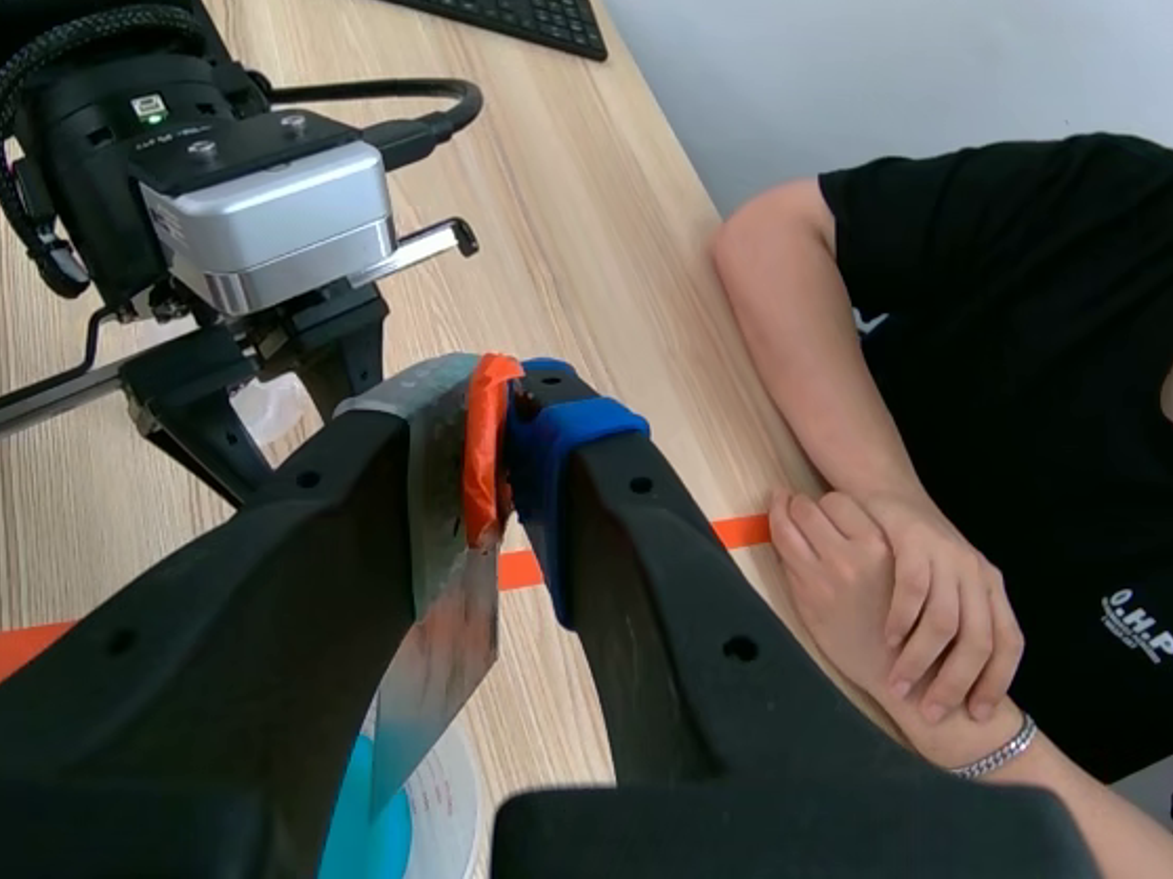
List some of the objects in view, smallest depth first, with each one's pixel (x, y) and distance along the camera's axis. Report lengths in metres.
1. clear plastic object: [270, 411]; 0.414 m
2. silver bracelet: [1020, 743]; 0.463 m

